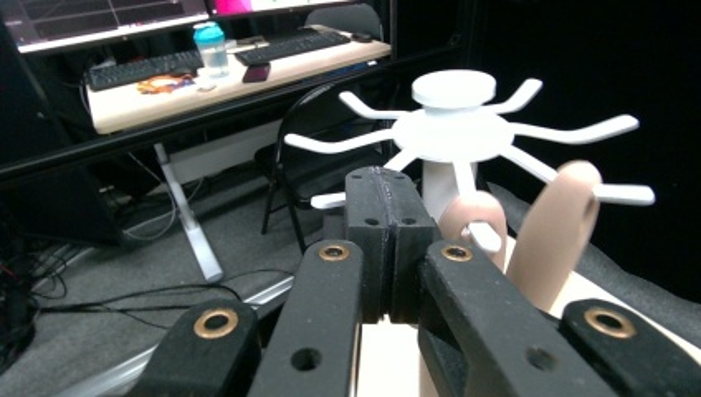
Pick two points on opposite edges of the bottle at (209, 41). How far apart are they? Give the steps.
Real size ≈ 16.6 cm
Endpoints: (207, 22), (214, 76)
Size in the image = √((214 - 207)² + (76 - 22)²) = 54 px
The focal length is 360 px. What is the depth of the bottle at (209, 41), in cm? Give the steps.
Depth = focal length · real size / size in the image = 360 · 16.6 / 54 = 110.7 cm
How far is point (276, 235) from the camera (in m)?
1.689
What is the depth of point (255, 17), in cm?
158.7
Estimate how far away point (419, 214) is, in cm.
9.2
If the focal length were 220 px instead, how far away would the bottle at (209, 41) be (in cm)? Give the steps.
Depth = focal length · real size / size in the image = 220 · 16.6 / 54 = 67.6 cm
